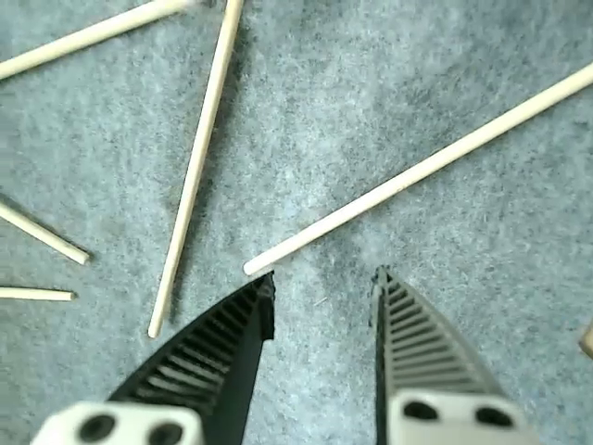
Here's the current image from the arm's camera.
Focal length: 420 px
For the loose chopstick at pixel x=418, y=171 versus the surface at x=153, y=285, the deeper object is the surface at x=153, y=285.
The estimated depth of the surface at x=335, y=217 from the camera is 17.8 centimetres.
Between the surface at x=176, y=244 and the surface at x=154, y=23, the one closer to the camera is the surface at x=154, y=23.
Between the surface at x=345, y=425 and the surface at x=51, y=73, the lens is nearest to the surface at x=51, y=73.
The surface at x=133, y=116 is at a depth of 18.5 centimetres.
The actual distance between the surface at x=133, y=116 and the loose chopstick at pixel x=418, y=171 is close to 12.4 centimetres.
